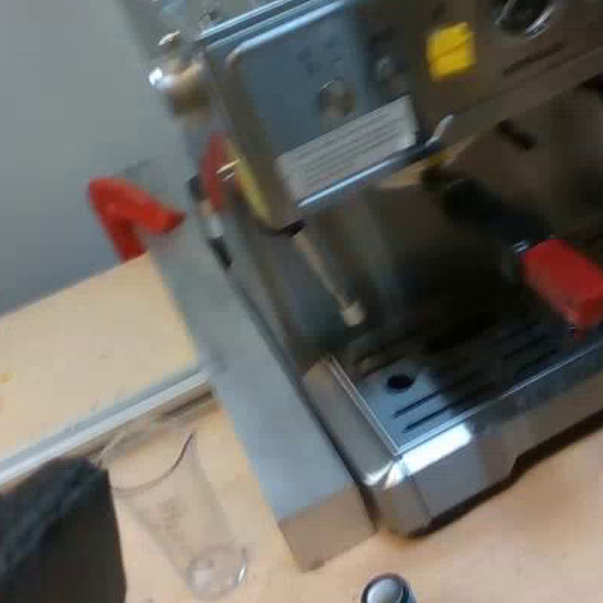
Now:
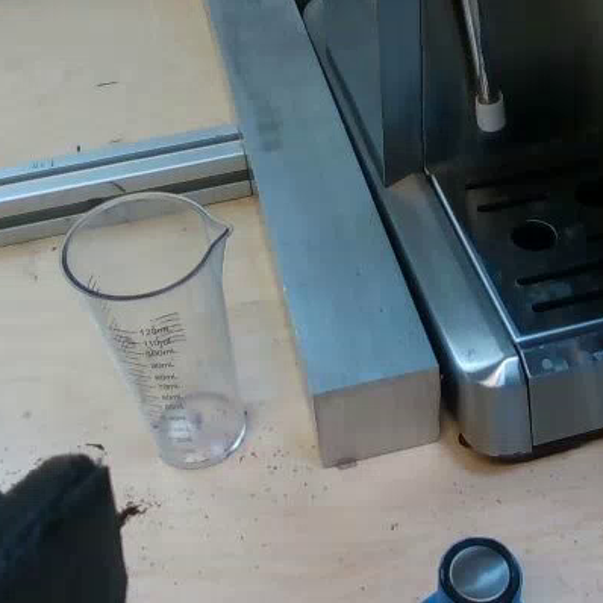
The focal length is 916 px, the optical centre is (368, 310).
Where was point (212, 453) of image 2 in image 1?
[227, 585]
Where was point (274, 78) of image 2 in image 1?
[217, 322]
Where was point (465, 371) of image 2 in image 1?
[371, 480]
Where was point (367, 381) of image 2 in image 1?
[309, 505]
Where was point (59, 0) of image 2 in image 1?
[57, 303]
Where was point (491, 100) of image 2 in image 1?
[349, 306]
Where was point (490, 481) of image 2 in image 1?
[413, 551]
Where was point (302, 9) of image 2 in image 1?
[227, 270]
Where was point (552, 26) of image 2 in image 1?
[374, 250]
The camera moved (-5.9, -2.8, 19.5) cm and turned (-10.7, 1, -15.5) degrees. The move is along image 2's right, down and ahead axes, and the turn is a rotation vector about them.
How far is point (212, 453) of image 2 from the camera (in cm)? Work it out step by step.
Same point in image 1: (227, 585)
Lens distortion: small
Corrected for the turn = (227, 585) rotated by (10.7, -1, 15.5) degrees = (172, 361)
Shift in y = 361 - 453 = -92 px
Pixels from centre = 361 - 310 = 51 px
Depth = (focal length * move down - pixels from centre * move ahead) / shift = (916 * (-2.8) - 51 * 19.5) / (-92) = (-2564.8 - 994.5) / (-92) = -3559.3 / (-92) = 38.7 cm
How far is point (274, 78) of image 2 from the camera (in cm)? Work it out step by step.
Same point in image 1: (217, 322)
Lens distortion: small
Corrected for the turn = (217, 322) rotated by (10.7, -1, 15.5) degrees = (223, 107)
Shift in x = 223 - 274 = -51 px
Pixels from centre = 223 - 368 = -145 px
Depth = (focal length * move right - pixels from centre * move ahead) / shift = (916 * (-5.9) - (-145) * 19.5) / (-51) = (-5404.4 - (-2827.5)) / (-51) = -2576.9 / (-51) = 50.5 cm
